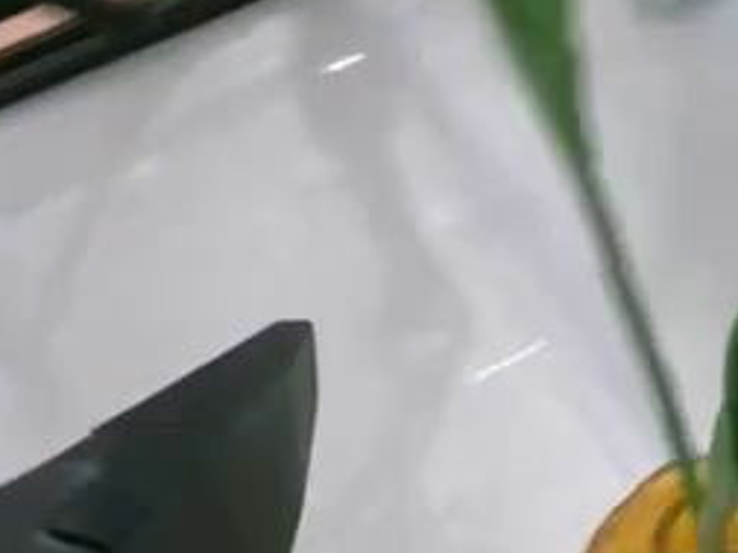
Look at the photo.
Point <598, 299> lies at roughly 39.4 cm from the camera.
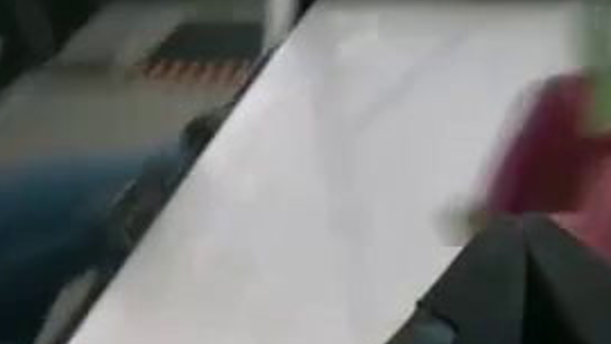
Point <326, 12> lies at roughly 87.6 cm from the camera.
